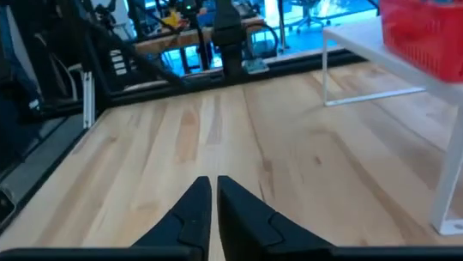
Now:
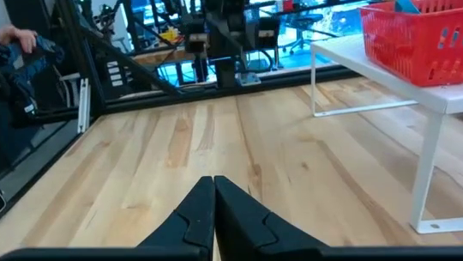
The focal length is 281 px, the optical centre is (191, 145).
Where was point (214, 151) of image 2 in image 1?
[223, 145]
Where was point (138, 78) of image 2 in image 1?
[142, 68]
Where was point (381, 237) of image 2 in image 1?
[399, 237]
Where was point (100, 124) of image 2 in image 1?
[106, 118]
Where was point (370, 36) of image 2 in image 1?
[390, 24]
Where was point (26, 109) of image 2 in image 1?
[30, 105]
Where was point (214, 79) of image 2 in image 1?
[220, 64]
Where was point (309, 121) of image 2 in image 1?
[321, 111]
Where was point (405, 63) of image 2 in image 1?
[431, 56]
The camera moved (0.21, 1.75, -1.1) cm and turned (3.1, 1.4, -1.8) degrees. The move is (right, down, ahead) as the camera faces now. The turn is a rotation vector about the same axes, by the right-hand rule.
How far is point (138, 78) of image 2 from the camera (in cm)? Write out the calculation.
Same point in image 1: (142, 68)
Lens distortion: small
With the camera's turn undone = (142, 68) rotated by (-3.1, -1.4, 1.8) degrees = (138, 82)
Parallax in y = 82 - 78 = 4 px, too small to triangulate
Estimated depth ≈ 77.5 cm
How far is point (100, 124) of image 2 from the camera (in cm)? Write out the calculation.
Same point in image 1: (106, 118)
Lens distortion: small
With the camera's turn undone = (106, 118) rotated by (-3.1, -1.4, 1.8) degrees = (99, 130)
Parallax in y = 130 - 124 = 6 px, too small to triangulate
Estimated depth ≈ 71.1 cm
